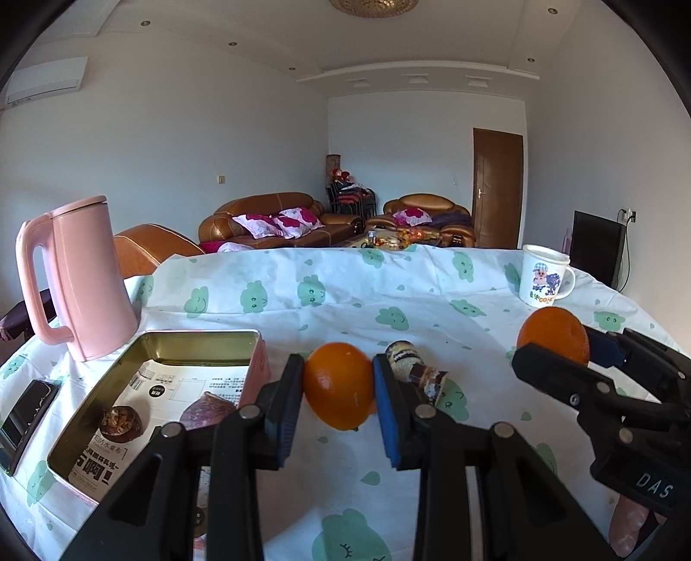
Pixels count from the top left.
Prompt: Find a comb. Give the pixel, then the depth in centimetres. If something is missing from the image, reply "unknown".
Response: unknown

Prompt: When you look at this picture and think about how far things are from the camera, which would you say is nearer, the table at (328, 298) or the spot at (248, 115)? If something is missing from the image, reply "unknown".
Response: The table at (328, 298).

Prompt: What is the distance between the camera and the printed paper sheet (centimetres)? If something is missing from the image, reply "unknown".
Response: Approx. 21.8 centimeters.

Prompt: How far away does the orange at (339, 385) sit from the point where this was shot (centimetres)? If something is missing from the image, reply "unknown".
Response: Approx. 10.4 centimeters.

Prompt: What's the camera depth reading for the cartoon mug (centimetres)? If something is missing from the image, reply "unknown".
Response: Approx. 34.6 centimeters.

